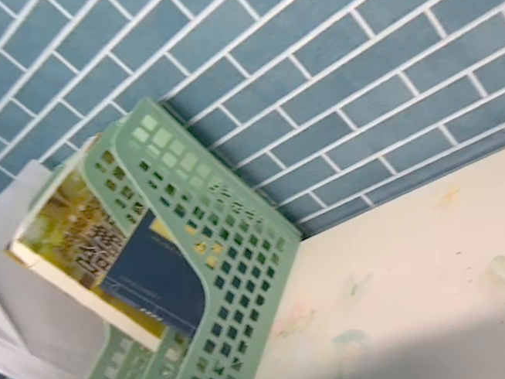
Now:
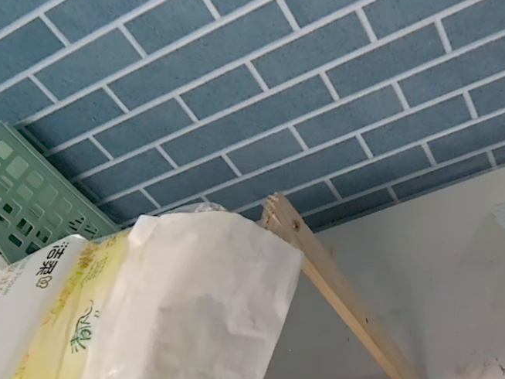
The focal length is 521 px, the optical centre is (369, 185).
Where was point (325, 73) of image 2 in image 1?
[430, 9]
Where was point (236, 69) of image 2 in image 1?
[342, 19]
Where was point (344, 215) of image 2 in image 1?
[462, 161]
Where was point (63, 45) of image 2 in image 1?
[189, 19]
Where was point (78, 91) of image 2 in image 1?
[205, 62]
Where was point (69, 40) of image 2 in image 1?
[193, 14]
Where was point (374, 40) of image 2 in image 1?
out of view
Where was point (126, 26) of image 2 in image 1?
out of view
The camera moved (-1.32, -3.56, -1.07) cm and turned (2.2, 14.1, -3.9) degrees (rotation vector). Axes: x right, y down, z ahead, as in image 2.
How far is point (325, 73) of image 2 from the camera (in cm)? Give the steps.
Same point in image 1: (430, 9)
Lens distortion: small, but non-square pixels can throw off triangulation
Depth by eye ≈ 53.4 cm
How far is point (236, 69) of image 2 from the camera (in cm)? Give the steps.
Same point in image 1: (342, 19)
Lens distortion: small, but non-square pixels can throw off triangulation
Depth by eye ≈ 53.4 cm
